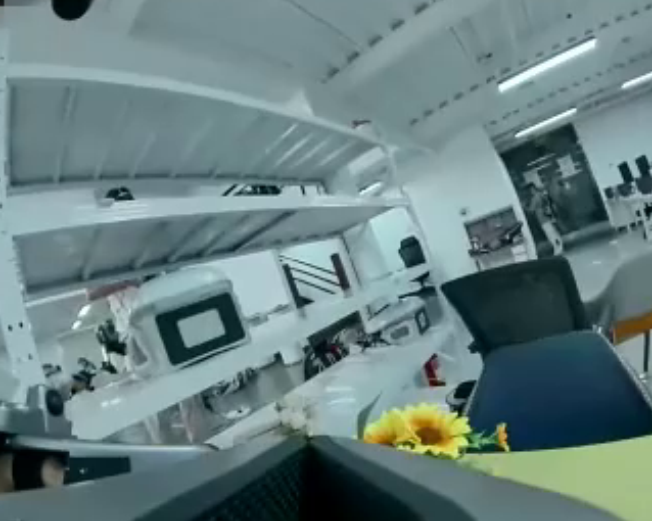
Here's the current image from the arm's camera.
What is the true 3D distance from pixel (262, 354) to pixel (409, 17)? I need it in centimeters. Answer in a sentence. -> The estimated distance from pixel (409, 17) to pixel (262, 354) is 283 centimetres.
closer one? pixel (530, 444) / pixel (409, 17)
Answer in a sentence. -> Between pixel (530, 444) and pixel (409, 17), the one closer to the camera is pixel (530, 444).
For this image, determine the depth of pixel (295, 381). I need it in centimeters. Answer in a sentence. -> The distance between the lens and pixel (295, 381) is 368 centimetres.
what is distance of pixel (362, 68) to the camera
I need it in centimeters. Answer in a sentence. -> The camera sees pixel (362, 68) at a depth of 256 centimetres.
Can you tell how far pixel (360, 43) is from the camera? I need it in centimeters. Answer in a sentence. -> Pixel (360, 43) is at a depth of 242 centimetres.
